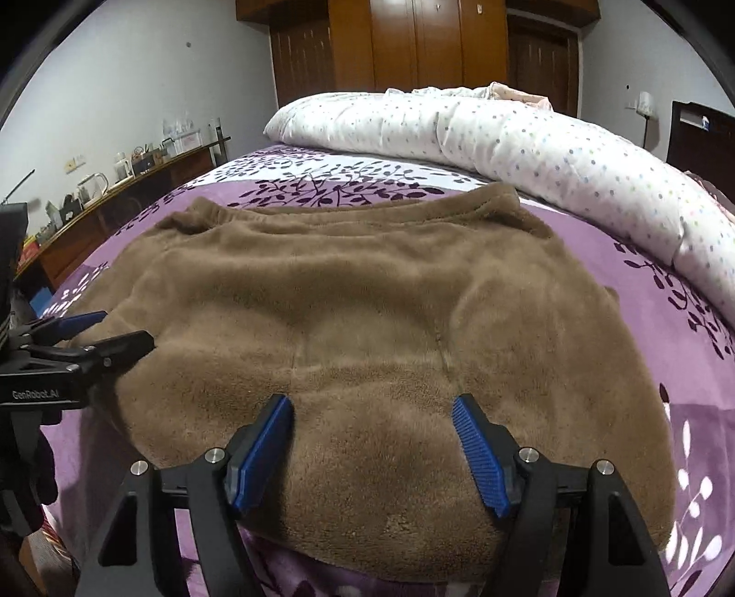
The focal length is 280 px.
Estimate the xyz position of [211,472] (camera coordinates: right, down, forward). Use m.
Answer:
(-0.046, 0.042, 0.064)

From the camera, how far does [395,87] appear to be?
1797 millimetres

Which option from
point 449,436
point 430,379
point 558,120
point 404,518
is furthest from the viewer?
point 558,120

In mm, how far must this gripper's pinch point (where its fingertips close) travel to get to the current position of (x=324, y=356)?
34

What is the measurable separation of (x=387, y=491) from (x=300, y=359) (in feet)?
0.251

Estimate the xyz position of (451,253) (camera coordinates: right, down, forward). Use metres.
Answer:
(0.057, -0.051, 0.193)

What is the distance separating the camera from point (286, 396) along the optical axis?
11.2 cm

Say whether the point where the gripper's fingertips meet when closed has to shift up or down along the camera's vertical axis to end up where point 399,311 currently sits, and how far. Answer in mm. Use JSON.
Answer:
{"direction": "up", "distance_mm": 43}

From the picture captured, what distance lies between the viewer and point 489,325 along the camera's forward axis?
13.5 cm

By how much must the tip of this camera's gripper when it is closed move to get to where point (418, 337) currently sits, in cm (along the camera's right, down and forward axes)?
(2.2, -3.0, 1.2)

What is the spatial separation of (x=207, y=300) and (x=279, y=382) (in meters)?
0.083

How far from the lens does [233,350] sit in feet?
0.455

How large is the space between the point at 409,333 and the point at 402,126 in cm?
49.0

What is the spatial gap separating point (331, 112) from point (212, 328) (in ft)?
2.404

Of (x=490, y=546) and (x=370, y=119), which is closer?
(x=490, y=546)

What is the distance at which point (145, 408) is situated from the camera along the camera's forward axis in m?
0.106

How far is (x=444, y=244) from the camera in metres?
0.207

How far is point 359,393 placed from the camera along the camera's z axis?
11.9 cm

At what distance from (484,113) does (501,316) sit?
417 mm

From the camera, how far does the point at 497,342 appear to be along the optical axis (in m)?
0.129

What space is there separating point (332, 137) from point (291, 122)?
0.280 meters

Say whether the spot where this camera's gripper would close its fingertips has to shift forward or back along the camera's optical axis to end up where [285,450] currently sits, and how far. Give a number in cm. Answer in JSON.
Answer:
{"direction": "back", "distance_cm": 3.0}

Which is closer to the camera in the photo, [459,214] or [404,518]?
[404,518]

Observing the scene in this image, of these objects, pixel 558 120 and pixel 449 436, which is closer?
pixel 449 436

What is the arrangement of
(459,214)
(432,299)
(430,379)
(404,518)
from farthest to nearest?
1. (459,214)
2. (432,299)
3. (430,379)
4. (404,518)

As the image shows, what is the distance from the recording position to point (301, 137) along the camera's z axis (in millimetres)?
692

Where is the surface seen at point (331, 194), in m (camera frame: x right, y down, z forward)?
(-0.061, -0.197, 0.392)
